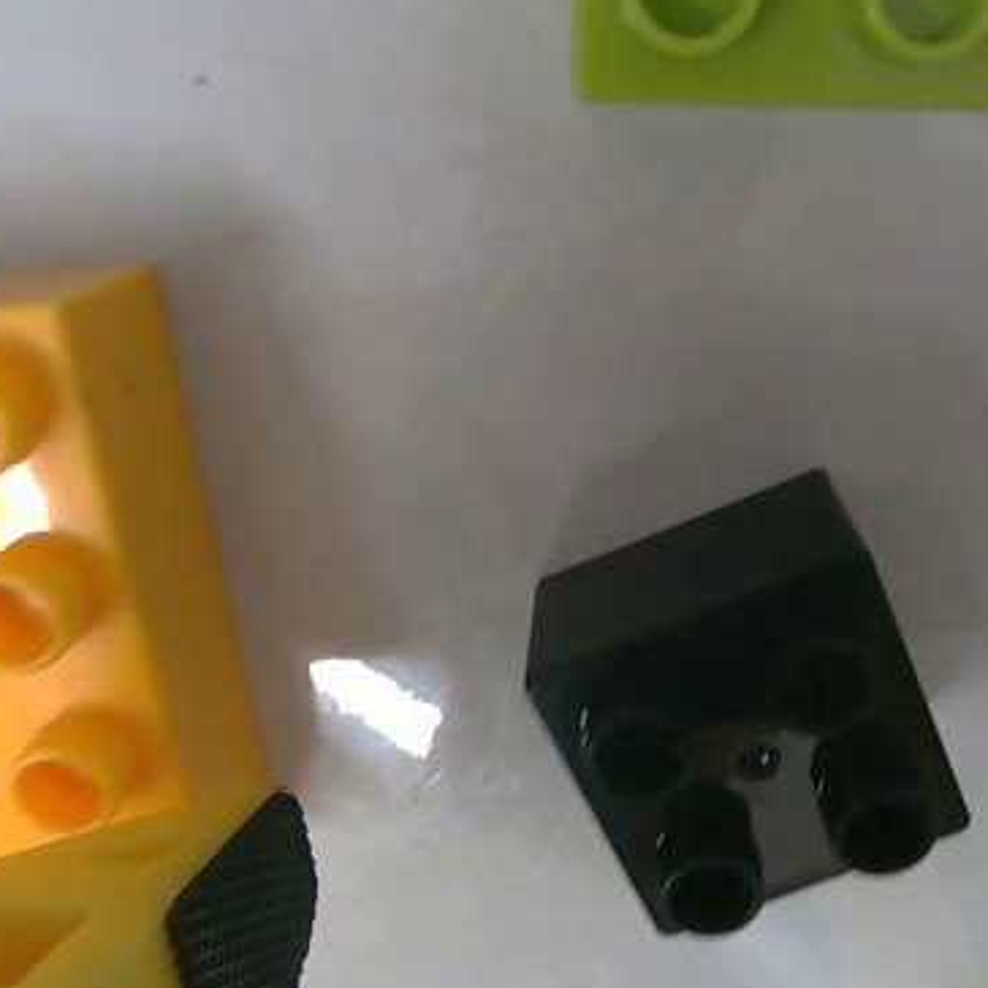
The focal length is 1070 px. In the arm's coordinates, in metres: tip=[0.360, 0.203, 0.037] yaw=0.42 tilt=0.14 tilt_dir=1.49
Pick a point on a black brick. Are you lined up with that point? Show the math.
Black brick: pixel (745, 696)
Spot straight below the gripper: (667, 845)
Error right in the image ≈ 0.007 m
Error up in the image ≈ 0.014 m
Image right, in the arm's axes = (cos(yaw), sin(yaw)) = (cos(0.42), sin(0.42)) = (0.913, 0.408)
Image up, in the arm's axes = (-sin(yaw), cos(yaw)) = (-0.408, 0.913)
Move = error right × image right + error up × image up = 0.007 × (0.913, 0.408) + 0.014 × (-0.408, 0.913) = (0.001, 0.016) m
Target = tip + move = (0.360, 0.203) + (0.001, 0.016) = (0.361, 0.219) m
Length of the move = √(0.001² + 0.016²) = 0.016 m
Lined up (within 0.02 m)? 0.016 < 0.02, so yes
